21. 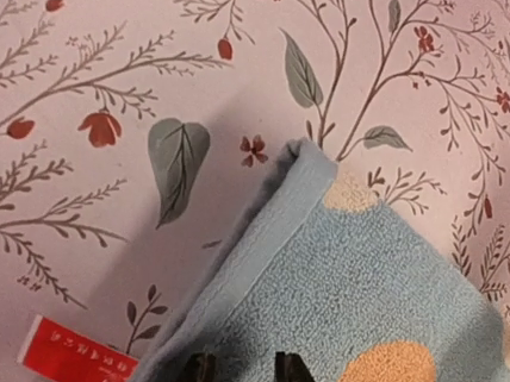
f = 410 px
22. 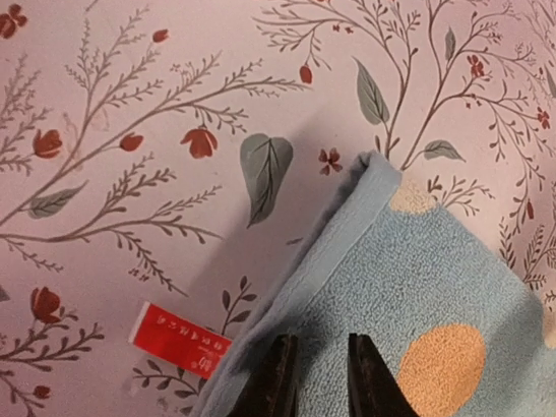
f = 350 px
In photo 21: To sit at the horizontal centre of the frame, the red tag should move right.
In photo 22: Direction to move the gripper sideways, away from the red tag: right.
